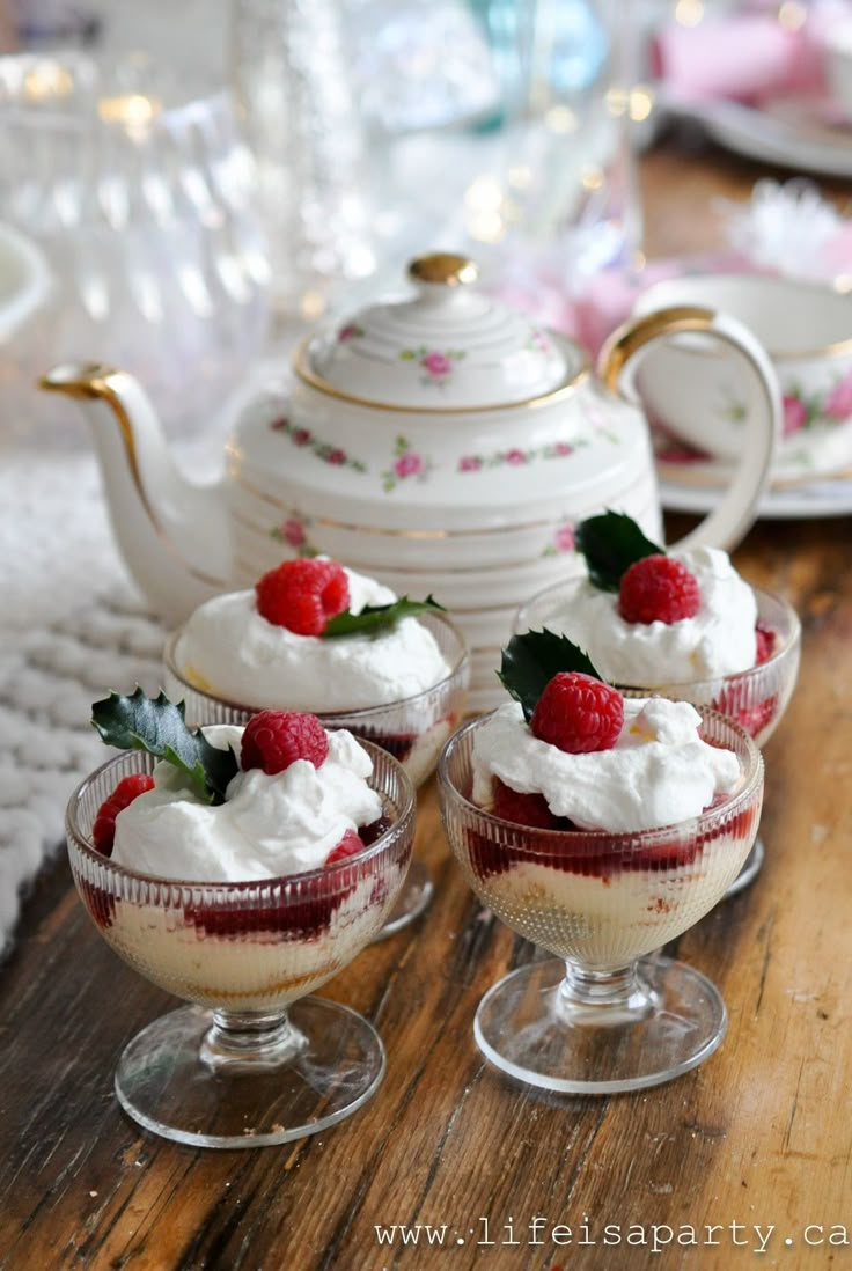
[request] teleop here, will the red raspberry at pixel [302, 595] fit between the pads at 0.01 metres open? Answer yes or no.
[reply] No
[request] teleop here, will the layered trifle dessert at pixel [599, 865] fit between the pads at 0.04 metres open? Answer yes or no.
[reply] No
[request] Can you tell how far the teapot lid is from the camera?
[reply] 0.802 metres
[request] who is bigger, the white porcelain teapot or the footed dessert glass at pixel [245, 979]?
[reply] The white porcelain teapot
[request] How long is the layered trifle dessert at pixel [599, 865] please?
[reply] 0.115 metres
